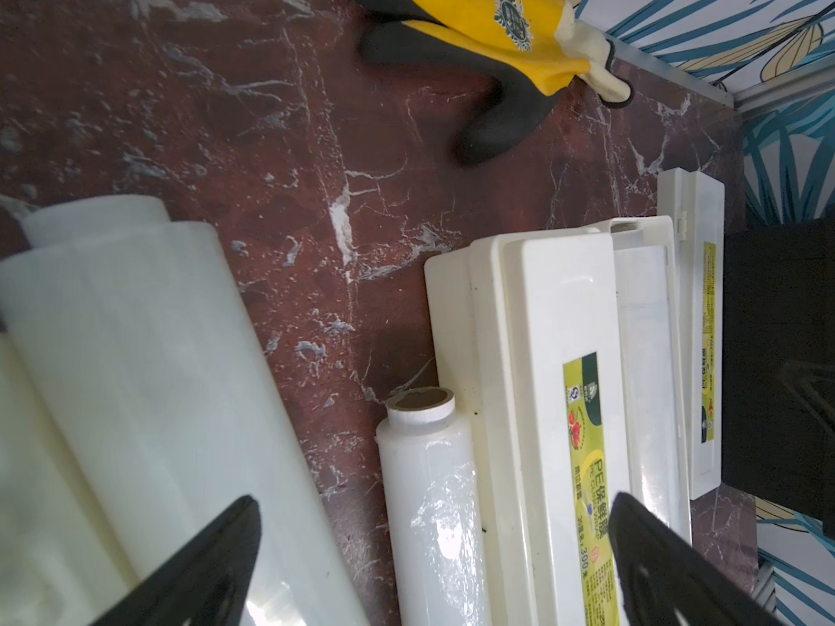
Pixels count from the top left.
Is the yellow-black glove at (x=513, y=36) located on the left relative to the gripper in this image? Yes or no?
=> no
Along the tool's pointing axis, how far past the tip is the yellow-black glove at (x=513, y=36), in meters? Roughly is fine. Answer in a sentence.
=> Moving straight along its axis, the tool tip reaches the level of the yellow-black glove at (x=513, y=36) after 0.24 m.
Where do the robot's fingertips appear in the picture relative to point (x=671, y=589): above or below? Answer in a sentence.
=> The robot's fingertips appear above point (x=671, y=589) in the picture.
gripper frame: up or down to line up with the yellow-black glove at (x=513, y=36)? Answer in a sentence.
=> To aim directly at the yellow-black glove at (x=513, y=36), the end effector must shift, in its own frame, up.
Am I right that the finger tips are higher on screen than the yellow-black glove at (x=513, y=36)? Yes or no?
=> No.
